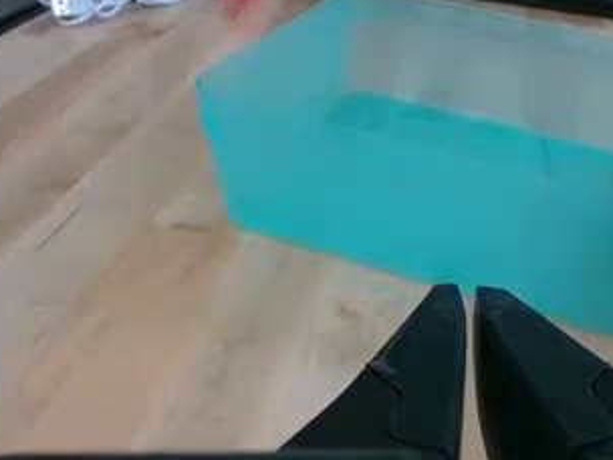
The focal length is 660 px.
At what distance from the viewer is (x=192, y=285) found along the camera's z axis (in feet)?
0.917

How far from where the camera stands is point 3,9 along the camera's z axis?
527 millimetres

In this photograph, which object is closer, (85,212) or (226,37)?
(85,212)

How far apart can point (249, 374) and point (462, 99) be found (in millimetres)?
241

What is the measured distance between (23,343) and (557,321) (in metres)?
0.203

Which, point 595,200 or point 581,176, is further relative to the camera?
point 581,176

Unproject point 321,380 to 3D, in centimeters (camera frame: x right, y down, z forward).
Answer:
(0.6, 5.3, 23.9)

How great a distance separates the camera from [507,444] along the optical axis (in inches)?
3.21

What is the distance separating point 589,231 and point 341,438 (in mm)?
196

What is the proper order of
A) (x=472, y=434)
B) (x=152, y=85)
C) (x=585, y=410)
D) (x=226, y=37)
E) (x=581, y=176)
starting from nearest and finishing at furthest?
1. (x=585, y=410)
2. (x=472, y=434)
3. (x=581, y=176)
4. (x=152, y=85)
5. (x=226, y=37)

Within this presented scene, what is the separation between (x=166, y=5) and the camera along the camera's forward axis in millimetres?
556

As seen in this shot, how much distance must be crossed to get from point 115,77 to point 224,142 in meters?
0.188

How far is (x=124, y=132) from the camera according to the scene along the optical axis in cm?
38.2

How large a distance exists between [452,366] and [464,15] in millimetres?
341

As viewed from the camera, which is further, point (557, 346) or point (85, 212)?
point (85, 212)

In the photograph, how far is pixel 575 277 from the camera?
245 millimetres

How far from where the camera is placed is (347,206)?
275mm

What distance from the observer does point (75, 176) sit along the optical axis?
345 mm

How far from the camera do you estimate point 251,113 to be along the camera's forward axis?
0.267 meters

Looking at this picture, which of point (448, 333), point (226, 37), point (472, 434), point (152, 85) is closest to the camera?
point (448, 333)

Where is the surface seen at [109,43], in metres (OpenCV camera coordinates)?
(-0.135, -0.131, 0.485)

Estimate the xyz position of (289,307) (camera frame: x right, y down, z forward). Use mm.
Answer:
(-6, 31, 269)

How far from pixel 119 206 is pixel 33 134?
0.089 meters
